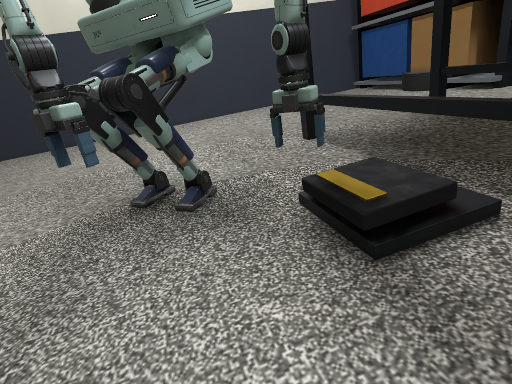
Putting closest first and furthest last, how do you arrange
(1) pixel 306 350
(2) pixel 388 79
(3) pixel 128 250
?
(1) pixel 306 350, (3) pixel 128 250, (2) pixel 388 79

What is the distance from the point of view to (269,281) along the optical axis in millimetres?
559

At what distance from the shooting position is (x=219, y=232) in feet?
2.517

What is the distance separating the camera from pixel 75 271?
2.306 feet

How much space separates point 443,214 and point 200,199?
2.118ft

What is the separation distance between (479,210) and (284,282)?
42.9cm

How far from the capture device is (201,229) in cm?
79.9

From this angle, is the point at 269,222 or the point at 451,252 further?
the point at 269,222

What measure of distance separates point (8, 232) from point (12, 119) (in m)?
2.077

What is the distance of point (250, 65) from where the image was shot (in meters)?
2.998

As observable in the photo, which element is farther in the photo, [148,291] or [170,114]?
[170,114]

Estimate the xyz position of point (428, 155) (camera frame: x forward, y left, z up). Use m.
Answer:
(1.043, -0.599, 0.127)

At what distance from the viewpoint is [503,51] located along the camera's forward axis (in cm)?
194.9

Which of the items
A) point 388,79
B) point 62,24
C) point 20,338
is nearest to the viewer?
point 20,338

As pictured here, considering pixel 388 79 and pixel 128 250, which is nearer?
pixel 128 250

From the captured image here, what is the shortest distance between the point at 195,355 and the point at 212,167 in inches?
38.41

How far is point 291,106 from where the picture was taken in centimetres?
65.4

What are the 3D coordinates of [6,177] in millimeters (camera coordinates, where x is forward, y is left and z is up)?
(1883, 1564, 91)

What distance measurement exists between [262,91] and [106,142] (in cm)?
245.8

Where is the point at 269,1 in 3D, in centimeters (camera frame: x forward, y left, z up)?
(288.2, -13.0, 182.8)

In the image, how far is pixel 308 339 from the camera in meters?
0.429

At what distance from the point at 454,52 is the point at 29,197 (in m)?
2.845

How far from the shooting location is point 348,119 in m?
1.852
